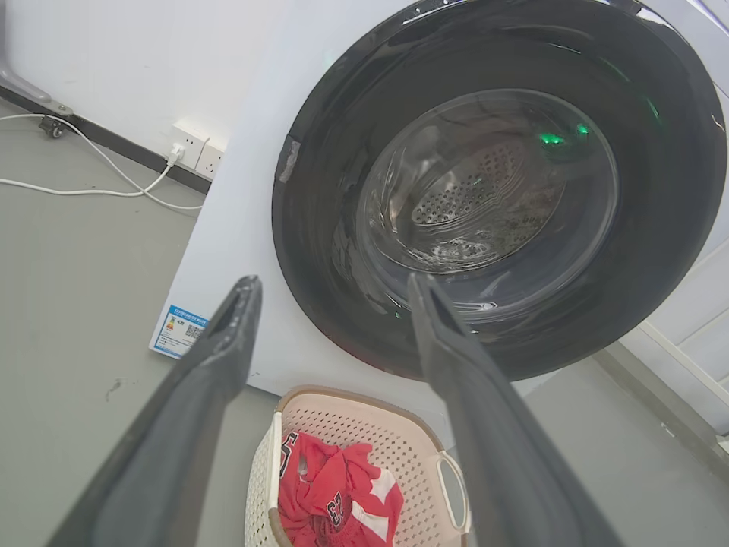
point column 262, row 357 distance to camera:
61.3 cm
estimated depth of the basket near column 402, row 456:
67.2 cm
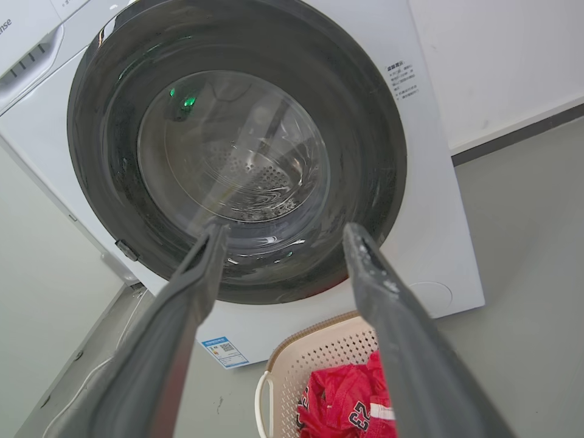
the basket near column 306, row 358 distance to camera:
60.9 cm
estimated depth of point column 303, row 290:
54.0 cm
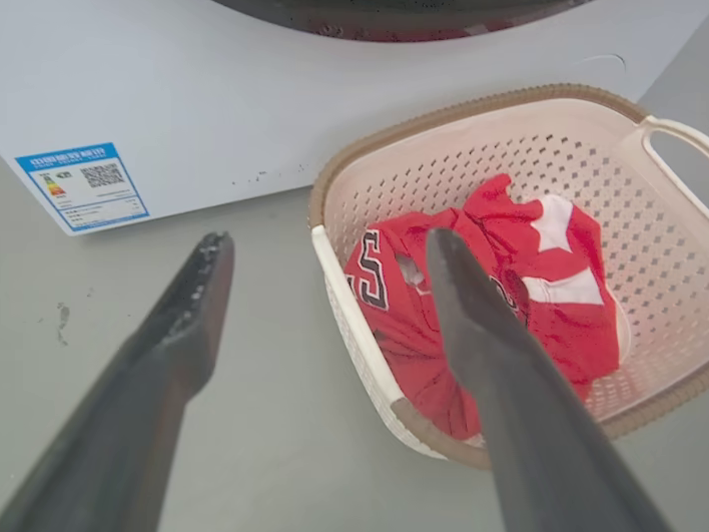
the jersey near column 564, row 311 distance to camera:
40.9 cm
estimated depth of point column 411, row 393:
37.9 cm
